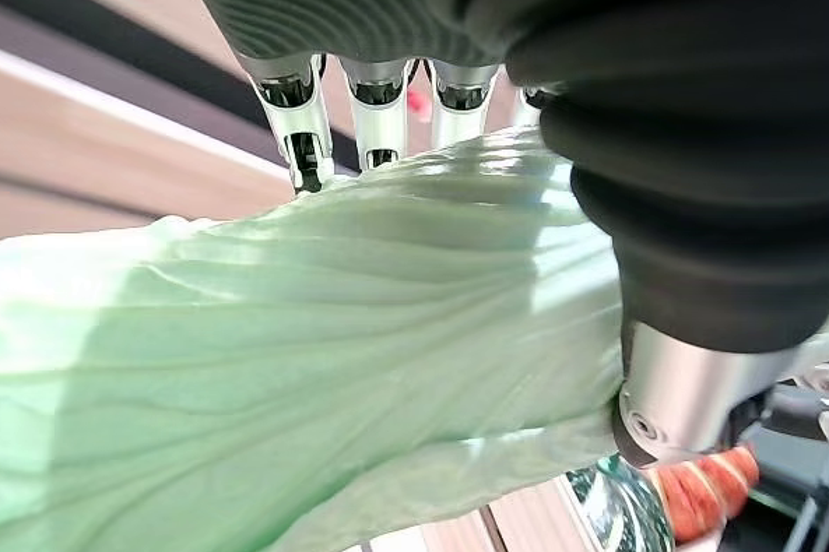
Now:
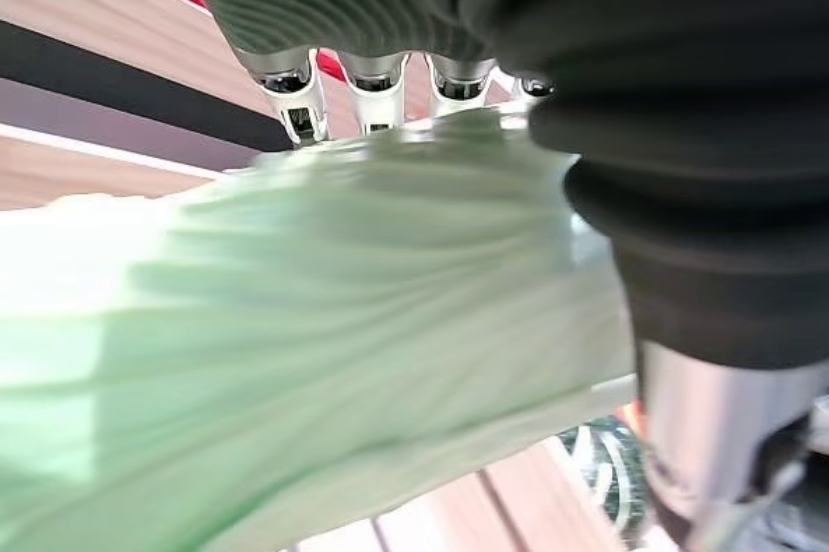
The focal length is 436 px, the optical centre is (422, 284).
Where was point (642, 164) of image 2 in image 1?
on the gripper
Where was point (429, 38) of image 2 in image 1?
on the gripper
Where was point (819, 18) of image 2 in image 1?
on the gripper
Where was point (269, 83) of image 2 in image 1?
on the gripper
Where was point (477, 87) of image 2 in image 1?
on the gripper
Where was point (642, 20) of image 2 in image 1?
on the gripper
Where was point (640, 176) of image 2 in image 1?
on the gripper
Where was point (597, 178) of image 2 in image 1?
on the gripper
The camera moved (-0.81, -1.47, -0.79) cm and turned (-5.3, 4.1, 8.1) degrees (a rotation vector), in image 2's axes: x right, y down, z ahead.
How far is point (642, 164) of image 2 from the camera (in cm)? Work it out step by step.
Same point in image 1: it moves with the camera, so can't triangulate
Depth ≈ 5.4 cm
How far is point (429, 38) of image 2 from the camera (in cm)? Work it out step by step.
Same point in image 1: it moves with the camera, so can't triangulate
Depth ≈ 7.9 cm
